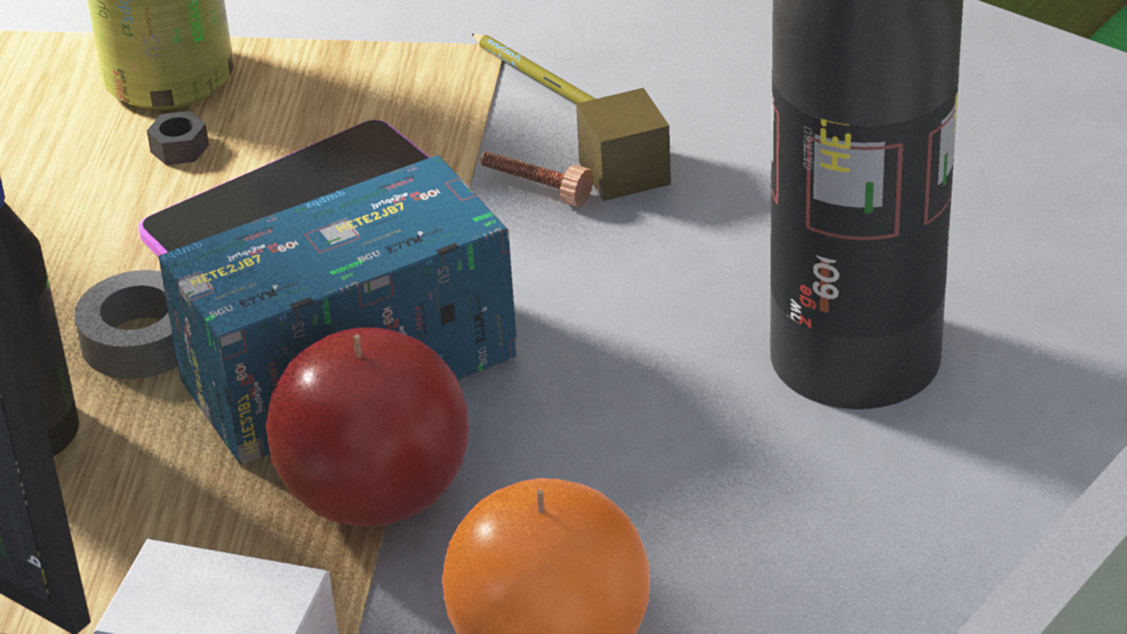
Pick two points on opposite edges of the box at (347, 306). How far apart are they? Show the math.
Real span ≈ 15.6 cm
Opposite edges: (179, 367), (509, 249)
Apparent span = √((509 - 179)² + (367 - 249)²) = 350 px
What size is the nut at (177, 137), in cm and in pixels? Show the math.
Real span ≈ 2.9 cm
Opposite edges: (148, 141), (207, 134)
Apparent span = √((207 - 148)² + (141 - 134)²) = 59 px
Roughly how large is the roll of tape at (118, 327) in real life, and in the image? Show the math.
Real span ≈ 4.0 cm
Opposite edges: (78, 335), (168, 318)
Apparent span = √((168 - 78)² + (335 - 318)²) = 92 px
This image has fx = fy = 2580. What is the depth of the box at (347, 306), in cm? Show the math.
Distance = focal length × real span / apparent span = 2580 × 15.6 / 350 = 115.0 cm
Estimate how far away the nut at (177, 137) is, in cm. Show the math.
Distance = focal length × real span / apparent span = 2580 × 2.9 / 59 = 126.8 cm
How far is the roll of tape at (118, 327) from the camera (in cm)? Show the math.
Distance = focal length × real span / apparent span = 2580 × 4.0 / 92 = 112.2 cm
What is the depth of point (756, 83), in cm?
131.9
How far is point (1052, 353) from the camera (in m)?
1.144
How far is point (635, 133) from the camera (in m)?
1.229
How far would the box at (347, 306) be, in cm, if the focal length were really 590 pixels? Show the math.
Distance = focal length × real span / apparent span = 590 × 15.6 / 350 = 26.3 cm
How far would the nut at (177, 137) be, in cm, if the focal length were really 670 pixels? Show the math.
Distance = focal length × real span / apparent span = 670 × 2.9 / 59 = 32.9 cm
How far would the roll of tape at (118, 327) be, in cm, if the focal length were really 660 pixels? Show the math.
Distance = focal length × real span / apparent span = 660 × 4.0 / 92 = 28.7 cm
